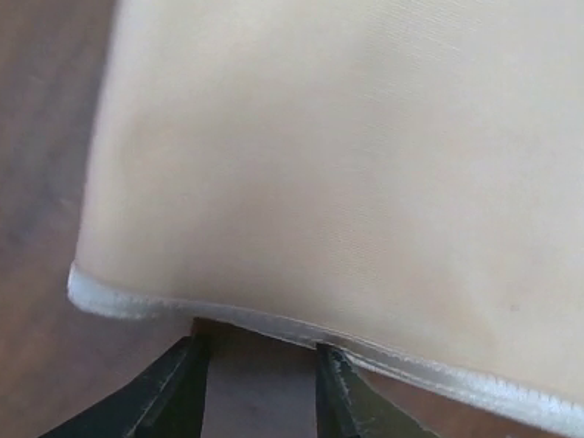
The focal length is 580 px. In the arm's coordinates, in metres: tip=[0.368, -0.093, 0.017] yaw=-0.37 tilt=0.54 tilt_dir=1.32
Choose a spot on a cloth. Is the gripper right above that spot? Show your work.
Cloth: at (437, 136)
Spot straight below the gripper: (260, 347)
Offset right in the picture ≈ 0.041 m
Offset up in the picture ≈ 0.055 m
Picture right, in the arm's axes = (cos(yaw), sin(yaw)) = (cos(-0.37), sin(-0.37)) = (0.932, -0.362)
Picture up, in the arm's axes = (-sin(yaw), cos(yaw)) = (0.362, 0.932)
Move = offset right × picture right + offset up × picture up = 0.041 × (0.932, -0.362) + 0.055 × (0.362, 0.932) = (0.058, 0.036) m
New position = tip + move = (0.368, -0.093) + (0.058, 0.036) = (0.426, -0.057) m
Distance to move = √(0.058² + 0.036²) = 0.068 m
Lined up (within 0.02 m)? 0.068 ≥ 0.02, so no
